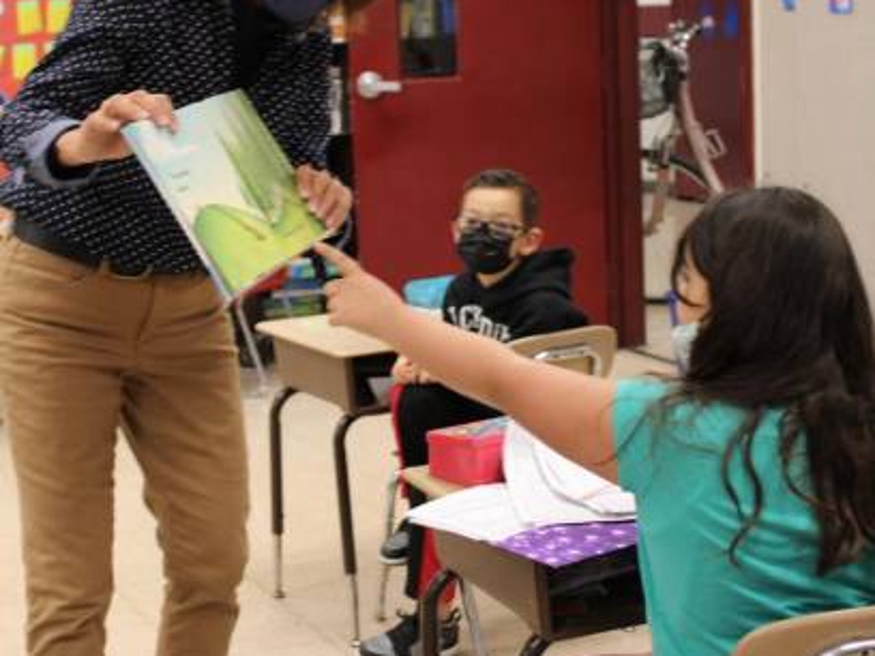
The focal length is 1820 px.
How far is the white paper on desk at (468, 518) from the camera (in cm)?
263.5
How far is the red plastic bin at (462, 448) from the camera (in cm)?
291.4
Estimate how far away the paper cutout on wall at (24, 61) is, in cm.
664.1
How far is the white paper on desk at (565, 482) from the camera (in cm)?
268.0
